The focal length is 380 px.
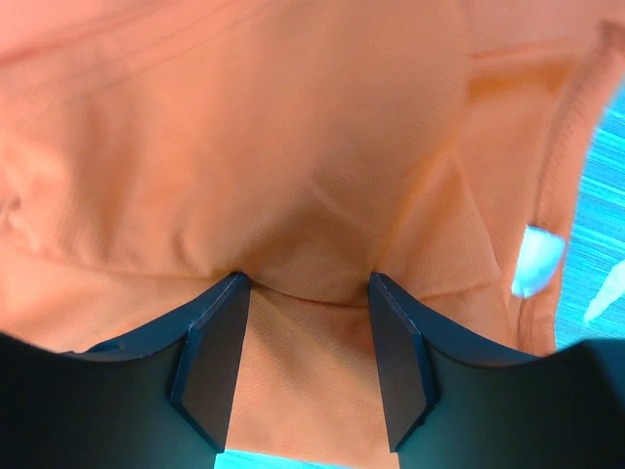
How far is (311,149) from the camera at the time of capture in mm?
136

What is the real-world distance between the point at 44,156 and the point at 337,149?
104mm

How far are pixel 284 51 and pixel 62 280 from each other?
11.9 cm

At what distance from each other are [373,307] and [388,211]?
3.5 centimetres

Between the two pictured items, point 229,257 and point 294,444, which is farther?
point 294,444

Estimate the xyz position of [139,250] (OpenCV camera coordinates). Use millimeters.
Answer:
(-66, 6, 143)

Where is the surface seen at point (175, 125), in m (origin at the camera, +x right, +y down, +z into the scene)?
(-0.050, -0.039, 0.137)

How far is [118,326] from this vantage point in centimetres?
15.2

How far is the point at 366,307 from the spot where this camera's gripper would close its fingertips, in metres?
0.026

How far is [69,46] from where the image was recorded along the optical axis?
130 millimetres

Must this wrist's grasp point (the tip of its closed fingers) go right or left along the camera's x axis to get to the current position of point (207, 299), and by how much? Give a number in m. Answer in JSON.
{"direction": "left", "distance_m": 0.028}

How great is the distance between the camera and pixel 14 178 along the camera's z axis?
0.139 meters

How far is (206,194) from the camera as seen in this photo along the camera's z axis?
5.56 inches

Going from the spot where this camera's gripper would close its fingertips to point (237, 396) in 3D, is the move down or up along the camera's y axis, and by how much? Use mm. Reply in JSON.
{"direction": "down", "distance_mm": 50}

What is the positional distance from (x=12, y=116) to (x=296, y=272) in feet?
0.376

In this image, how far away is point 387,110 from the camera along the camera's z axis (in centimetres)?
13.3

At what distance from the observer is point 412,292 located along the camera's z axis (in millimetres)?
149

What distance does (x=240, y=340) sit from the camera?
0.133 meters

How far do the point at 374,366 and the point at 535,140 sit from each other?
10.6cm

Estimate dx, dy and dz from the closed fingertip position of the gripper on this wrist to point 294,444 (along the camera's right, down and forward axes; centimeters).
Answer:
(-0.6, 7.3, 1.5)

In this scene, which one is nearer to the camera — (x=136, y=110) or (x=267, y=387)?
(x=136, y=110)

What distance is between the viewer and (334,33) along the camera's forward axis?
0.127m

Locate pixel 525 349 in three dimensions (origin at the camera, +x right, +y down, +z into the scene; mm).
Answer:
(90, 49, 160)

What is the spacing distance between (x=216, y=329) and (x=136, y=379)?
0.044 metres

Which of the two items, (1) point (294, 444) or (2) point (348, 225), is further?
(1) point (294, 444)
